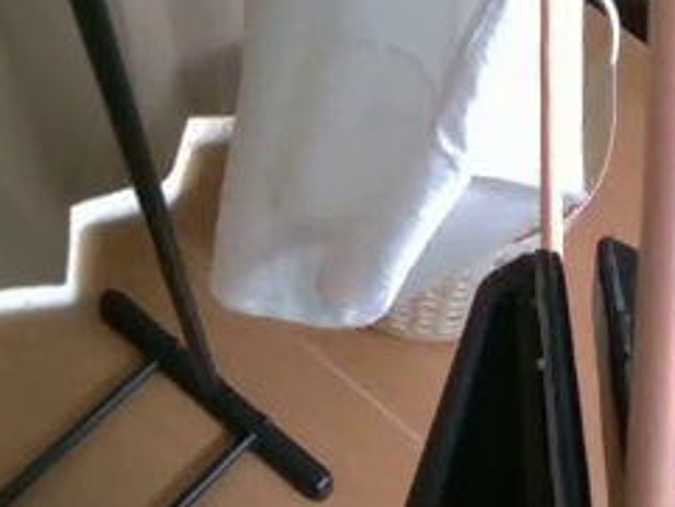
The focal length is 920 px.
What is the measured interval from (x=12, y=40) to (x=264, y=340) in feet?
1.620

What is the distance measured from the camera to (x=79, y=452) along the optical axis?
124.8cm

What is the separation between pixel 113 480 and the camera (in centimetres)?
122.8

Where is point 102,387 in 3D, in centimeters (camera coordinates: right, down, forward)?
(-30.7, 18.3, 129.7)

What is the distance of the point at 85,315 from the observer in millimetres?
1354

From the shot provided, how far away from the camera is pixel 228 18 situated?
4.229 feet

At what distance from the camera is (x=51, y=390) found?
129.6cm

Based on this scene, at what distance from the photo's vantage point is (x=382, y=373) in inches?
51.52

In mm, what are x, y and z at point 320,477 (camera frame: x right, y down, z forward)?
(-18, 293, 1201)

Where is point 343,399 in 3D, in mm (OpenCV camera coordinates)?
(13, 204, 1289)

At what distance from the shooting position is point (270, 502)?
47.70 inches

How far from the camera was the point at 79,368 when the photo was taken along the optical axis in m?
1.313

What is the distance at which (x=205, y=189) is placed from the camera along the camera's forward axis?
144.2 centimetres
